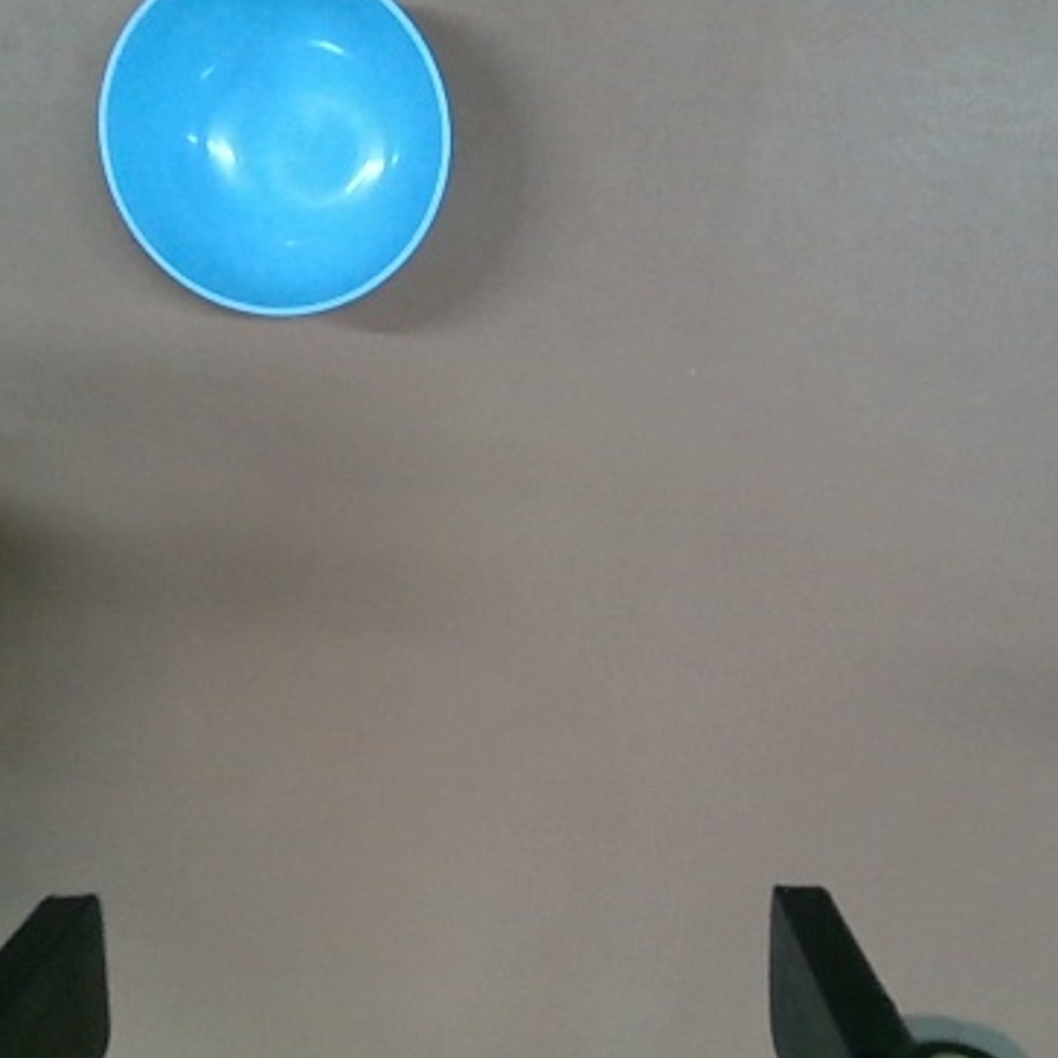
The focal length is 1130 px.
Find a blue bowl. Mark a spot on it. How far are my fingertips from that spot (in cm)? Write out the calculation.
Where the fingertips would meet: at (444, 912), depth: about 16.4 cm
Blue bowl: at (271, 129), depth: about 47.1 cm
Ahead = object depth - fingertip depth = 47.1 - 16.4 = 30.7 cm
Right of the fingertips: about -9.1 cm
Down from the fingertips: about -21.2 cm
Total distance = sqrt(ahead^2 + right^2 + down^2) = sqrt(30.7^2 + (-9.1)^2 + (-21.2)^2) = 38.4 cm
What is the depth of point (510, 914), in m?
0.563
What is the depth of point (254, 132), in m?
0.470
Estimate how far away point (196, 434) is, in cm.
51.2
